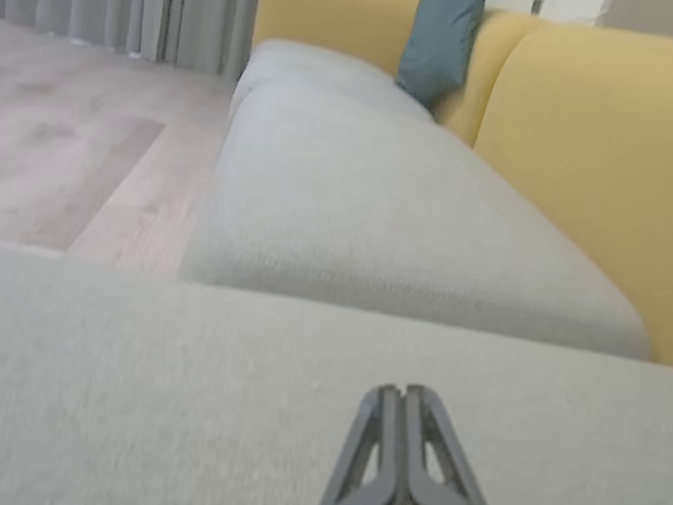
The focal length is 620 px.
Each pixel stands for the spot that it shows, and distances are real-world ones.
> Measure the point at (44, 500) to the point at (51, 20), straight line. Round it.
377 cm
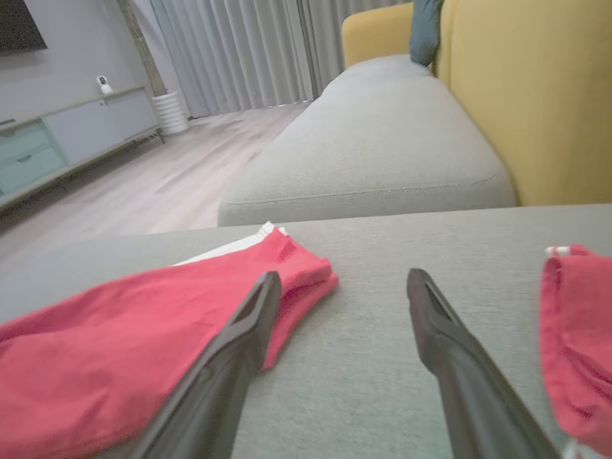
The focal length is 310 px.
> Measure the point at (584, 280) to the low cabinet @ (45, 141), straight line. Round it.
265 cm
